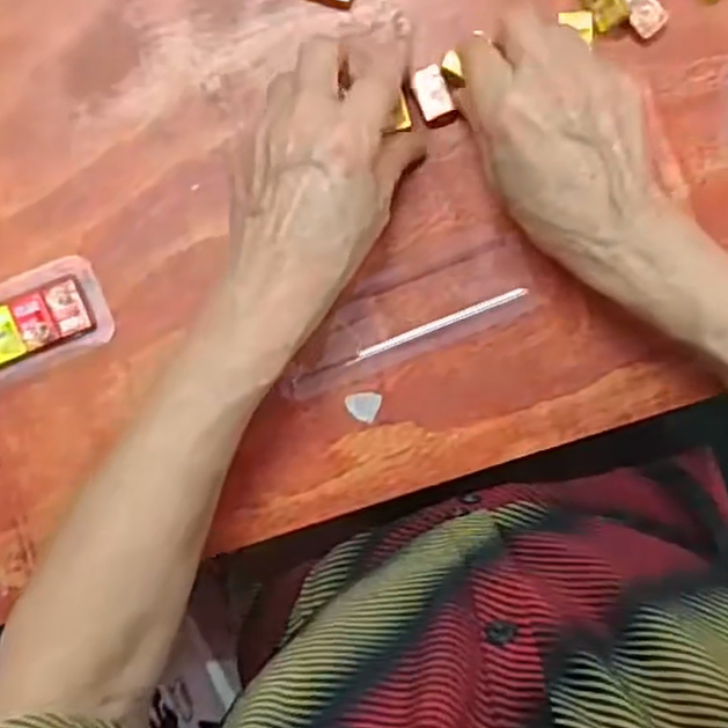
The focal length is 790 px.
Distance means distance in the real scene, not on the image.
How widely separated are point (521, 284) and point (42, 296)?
236 mm

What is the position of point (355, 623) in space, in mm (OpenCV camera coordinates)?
(-2, 112, 352)

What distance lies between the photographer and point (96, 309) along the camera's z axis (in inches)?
15.70

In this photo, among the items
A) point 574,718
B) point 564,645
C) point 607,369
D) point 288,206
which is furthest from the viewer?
point 607,369

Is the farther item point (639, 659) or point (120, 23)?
point (120, 23)

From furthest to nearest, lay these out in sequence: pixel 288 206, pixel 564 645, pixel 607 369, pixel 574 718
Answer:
pixel 607 369 > pixel 288 206 > pixel 564 645 > pixel 574 718

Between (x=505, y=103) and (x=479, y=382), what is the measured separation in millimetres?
140

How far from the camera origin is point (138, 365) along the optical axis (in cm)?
41.0

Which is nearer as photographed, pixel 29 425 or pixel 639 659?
pixel 639 659

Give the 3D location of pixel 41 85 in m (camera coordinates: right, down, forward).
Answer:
(-0.160, -0.140, 0.399)

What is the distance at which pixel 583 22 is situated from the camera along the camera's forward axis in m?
0.38

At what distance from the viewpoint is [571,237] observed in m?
0.32

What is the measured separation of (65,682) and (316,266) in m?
0.19

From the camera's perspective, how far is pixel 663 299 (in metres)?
0.32

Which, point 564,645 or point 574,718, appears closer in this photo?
point 574,718

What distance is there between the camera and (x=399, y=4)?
386 mm

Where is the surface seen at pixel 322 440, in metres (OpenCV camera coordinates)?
(-0.020, 0.038, 0.403)

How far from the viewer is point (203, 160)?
1.306 ft

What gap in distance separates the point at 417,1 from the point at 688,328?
20.9cm

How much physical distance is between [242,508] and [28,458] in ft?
0.36

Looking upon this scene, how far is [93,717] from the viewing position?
32.9cm

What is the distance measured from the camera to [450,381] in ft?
1.30

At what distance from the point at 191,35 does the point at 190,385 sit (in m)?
0.18
